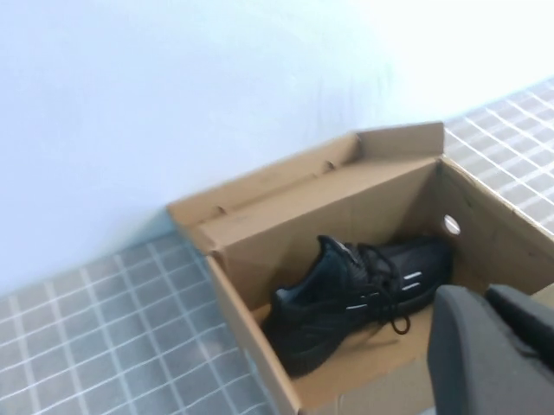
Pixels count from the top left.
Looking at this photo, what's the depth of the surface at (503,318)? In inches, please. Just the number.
4
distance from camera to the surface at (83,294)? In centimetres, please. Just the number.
74
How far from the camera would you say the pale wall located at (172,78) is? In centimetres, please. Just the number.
64
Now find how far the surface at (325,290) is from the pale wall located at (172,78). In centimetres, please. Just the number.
31
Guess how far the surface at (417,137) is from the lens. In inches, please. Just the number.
28
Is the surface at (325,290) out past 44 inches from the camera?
No
